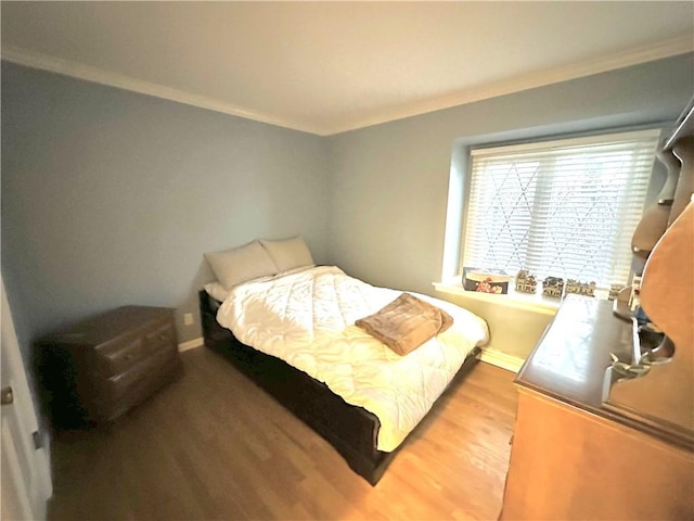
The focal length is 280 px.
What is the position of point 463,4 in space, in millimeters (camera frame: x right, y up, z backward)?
(520, 1138, -1245)

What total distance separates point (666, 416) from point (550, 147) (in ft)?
7.15

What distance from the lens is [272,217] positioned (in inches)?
122

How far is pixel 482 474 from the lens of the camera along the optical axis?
4.68ft

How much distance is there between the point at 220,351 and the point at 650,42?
11.6 ft

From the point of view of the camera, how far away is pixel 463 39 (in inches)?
59.2

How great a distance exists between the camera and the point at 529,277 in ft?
7.87

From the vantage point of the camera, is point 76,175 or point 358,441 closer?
point 358,441

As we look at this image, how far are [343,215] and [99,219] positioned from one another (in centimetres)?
225

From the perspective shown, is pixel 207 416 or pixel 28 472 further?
pixel 207 416

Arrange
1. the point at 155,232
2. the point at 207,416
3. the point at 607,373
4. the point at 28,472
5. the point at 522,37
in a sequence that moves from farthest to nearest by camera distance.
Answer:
the point at 155,232 > the point at 207,416 > the point at 522,37 > the point at 28,472 > the point at 607,373

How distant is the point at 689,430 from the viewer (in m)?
0.63

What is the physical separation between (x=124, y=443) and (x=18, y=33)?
2.29 metres

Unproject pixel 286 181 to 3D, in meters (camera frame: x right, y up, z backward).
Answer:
(-0.68, 0.88, -3.14)

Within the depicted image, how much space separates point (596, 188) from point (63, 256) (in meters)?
3.86

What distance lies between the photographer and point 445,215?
8.38 ft

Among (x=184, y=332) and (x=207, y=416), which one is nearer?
(x=207, y=416)

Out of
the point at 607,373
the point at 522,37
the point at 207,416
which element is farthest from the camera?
the point at 207,416

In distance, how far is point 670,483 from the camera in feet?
2.15

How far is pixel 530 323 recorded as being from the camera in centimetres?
222

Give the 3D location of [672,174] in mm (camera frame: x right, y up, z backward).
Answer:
(1591, 421, -1364)

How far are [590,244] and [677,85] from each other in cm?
106

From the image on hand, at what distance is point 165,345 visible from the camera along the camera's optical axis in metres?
2.00
